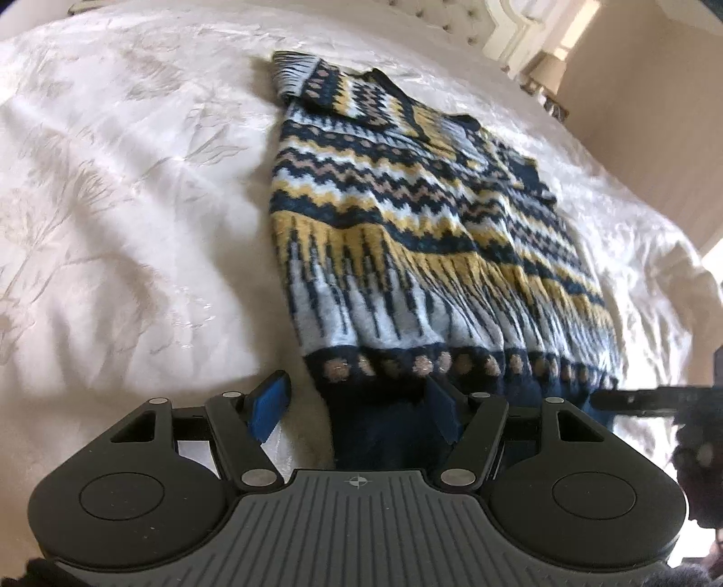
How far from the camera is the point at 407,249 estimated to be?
22.1cm

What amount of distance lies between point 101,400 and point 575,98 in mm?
2451

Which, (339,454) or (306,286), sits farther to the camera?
(306,286)

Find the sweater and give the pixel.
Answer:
(407, 217)

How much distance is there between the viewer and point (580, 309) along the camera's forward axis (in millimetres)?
269

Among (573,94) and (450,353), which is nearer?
(450,353)

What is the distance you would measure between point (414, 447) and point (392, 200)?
181 mm

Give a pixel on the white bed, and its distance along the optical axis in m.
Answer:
(114, 180), 0.143 m

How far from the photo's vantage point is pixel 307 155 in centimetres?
23.7

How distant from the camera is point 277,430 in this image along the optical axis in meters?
0.13

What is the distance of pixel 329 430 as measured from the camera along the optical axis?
0.14 meters

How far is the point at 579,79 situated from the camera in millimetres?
1389

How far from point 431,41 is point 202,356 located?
55.52 inches

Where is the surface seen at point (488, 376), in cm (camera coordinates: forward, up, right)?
(17.2, -4.1, 7.3)

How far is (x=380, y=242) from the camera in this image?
19.8cm

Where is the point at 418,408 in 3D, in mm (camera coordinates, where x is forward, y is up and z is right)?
(155, -52, 31)

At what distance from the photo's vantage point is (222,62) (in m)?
0.29

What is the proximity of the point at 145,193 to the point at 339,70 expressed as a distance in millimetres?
340

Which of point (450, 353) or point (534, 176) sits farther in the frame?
point (534, 176)
